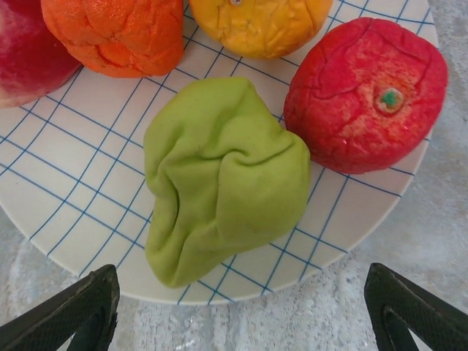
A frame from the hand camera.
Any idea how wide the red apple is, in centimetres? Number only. 5.1
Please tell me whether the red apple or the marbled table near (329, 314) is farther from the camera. marbled table
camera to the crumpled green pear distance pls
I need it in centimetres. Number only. 8.9
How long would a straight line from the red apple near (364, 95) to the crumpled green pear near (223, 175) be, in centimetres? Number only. 5.3
